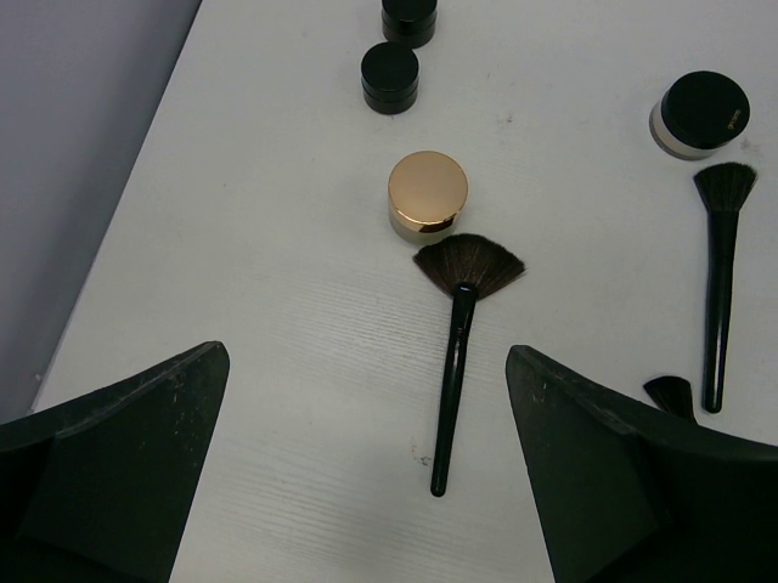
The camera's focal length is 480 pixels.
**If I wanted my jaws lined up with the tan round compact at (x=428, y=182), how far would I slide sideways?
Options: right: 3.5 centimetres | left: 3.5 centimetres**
right: 3.5 centimetres

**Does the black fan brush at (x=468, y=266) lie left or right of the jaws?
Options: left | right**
right

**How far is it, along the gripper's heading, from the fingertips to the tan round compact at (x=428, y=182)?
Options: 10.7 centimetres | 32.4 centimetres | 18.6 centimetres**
18.6 centimetres

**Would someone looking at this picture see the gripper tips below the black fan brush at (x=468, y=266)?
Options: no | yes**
yes

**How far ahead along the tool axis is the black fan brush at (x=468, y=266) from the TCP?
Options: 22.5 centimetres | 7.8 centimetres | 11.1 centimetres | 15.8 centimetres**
15.8 centimetres

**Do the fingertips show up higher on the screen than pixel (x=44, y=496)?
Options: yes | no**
yes

